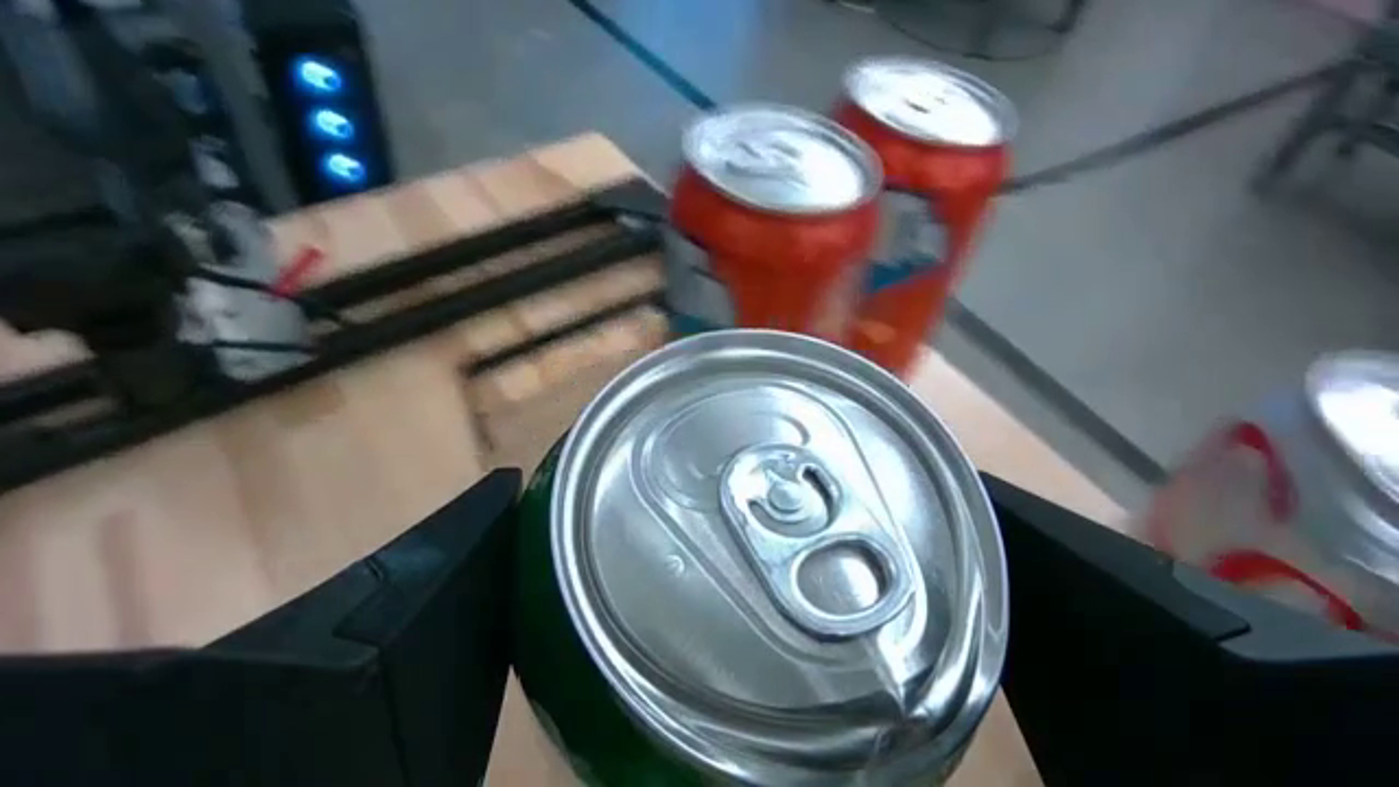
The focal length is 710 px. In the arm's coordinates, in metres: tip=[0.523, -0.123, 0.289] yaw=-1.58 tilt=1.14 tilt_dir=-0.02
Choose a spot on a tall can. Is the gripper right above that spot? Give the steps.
Tall can: pixel (759, 586)
Going straight down, the gripper lands at: (763, 507)
Error right in the image ~ -0.004 m
Error up in the image ~ -0.023 m
Image right, in the arm's axes = (cos(yaw), sin(yaw)) = (cos(-1.58), sin(-1.58)) = (-0.009, -1.000)
Image up, in the arm's axes = (-sin(yaw), cos(yaw)) = (1.000, -0.009)
Move = error right * image right + error up * image up = -0.004 * (-0.009, -1.000) + (-0.023) * (1.000, -0.009) = (-0.023, 0.004) m
New position = tip + move = (0.523, -0.123) + (-0.023, 0.004) = (0.500, -0.119) m
Distance to move = sqrt((-0.023)**2 + 0.004**2) = 0.023 m
Lined up (within 0.02 m)? 0.023 >= 0.02, so no
